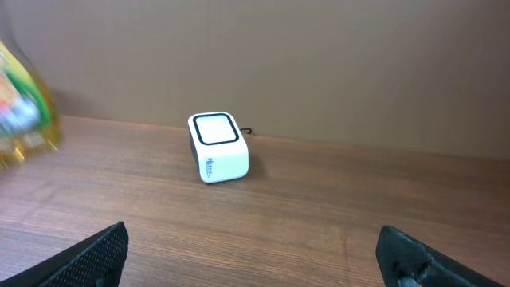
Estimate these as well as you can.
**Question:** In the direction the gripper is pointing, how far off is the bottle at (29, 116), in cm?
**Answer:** 11.6 cm

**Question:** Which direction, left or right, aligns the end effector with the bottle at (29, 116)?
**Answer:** Left

